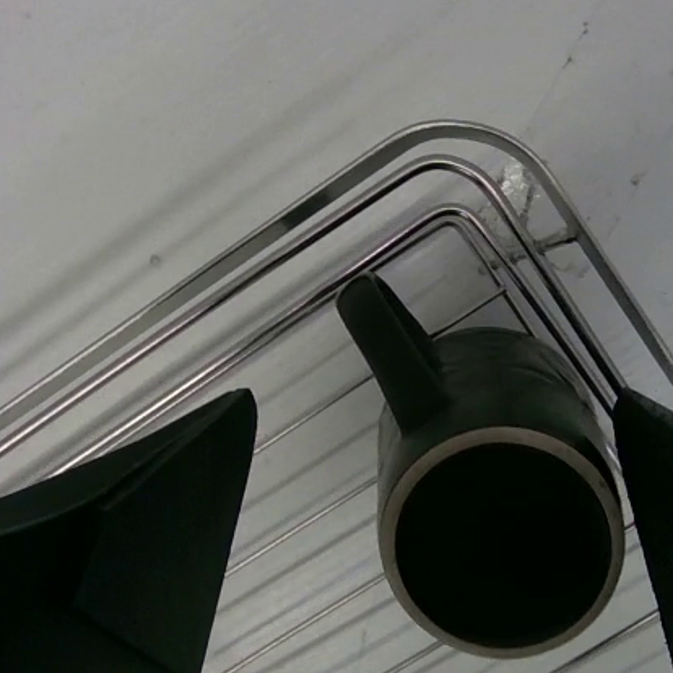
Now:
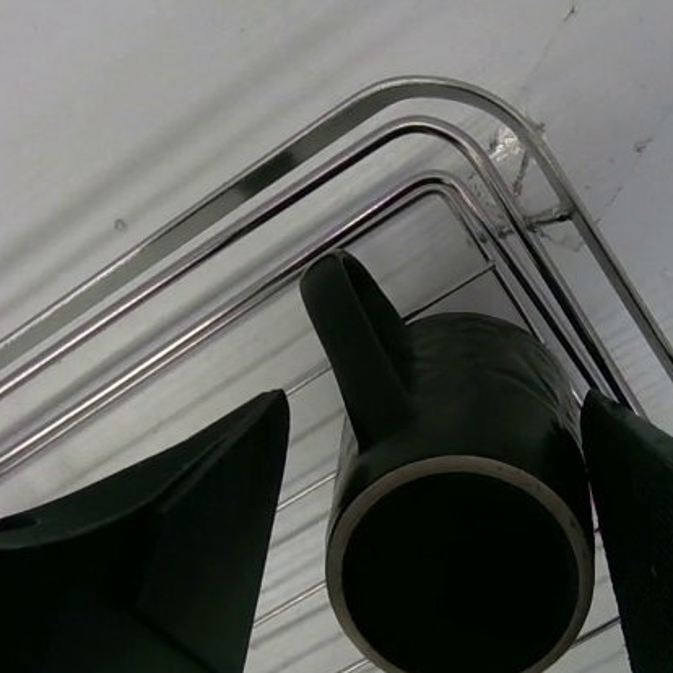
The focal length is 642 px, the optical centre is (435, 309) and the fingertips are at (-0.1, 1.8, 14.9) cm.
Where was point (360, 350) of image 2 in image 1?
[395, 352]
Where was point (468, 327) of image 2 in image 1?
[488, 337]
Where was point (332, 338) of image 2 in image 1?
[370, 343]
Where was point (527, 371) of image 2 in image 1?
[547, 369]
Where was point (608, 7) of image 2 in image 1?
[602, 55]
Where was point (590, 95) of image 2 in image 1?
[590, 133]
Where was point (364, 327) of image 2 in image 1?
[399, 332]
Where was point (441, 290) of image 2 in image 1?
[457, 313]
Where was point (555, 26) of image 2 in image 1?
[554, 73]
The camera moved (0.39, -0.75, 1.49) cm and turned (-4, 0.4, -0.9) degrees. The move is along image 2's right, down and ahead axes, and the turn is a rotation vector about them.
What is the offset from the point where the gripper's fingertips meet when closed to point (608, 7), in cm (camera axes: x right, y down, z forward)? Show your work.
Match in image 1: (602, 55)
Lens distortion: small
Corrected for the turn = (602, 55) rotated by (4, -0.4, 0.9) degrees = (607, 5)
Parallax in y = 5 - 7 = -2 px, too small to triangulate
Depth by eye: about 19.6 cm
Right of the camera = (x - centre x) * depth / focal length = (608 - 435) * 19.6 / 642 = 5.3 cm
Down from the camera = (y - centre y) * depth / focal length = (7 - 309) * 19.6 / 642 = -9.2 cm
Offset = (right, down, depth) - fingertips = (5.3, -9.2, 19.6) - (-0.1, 1.8, 14.9) = (5.4, -11.0, 4.7) cm
Would closing now pinch that exact spot? no
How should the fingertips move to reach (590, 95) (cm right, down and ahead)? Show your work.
Match in image 1: (590, 133)
Lens distortion: small
Corrected for the turn = (590, 133) rotated by (4, -0.4, 0.9) degrees = (592, 87)
Parallax in y = 87 - 95 = -8 px, too small to triangulate
Depth by eye: about 20.1 cm
Right of the camera = (x - centre x) * depth / focal length = (590 - 435) * 20.1 / 642 = 4.9 cm
Down from the camera = (y - centre y) * depth / focal length = (95 - 309) * 20.1 / 642 = -6.7 cm
Offset = (right, down, depth) - fingertips = (4.9, -6.7, 20.1) - (-0.1, 1.8, 14.9) = (5.0, -8.5, 5.2) cm
Would closing now pinch that exact spot? no
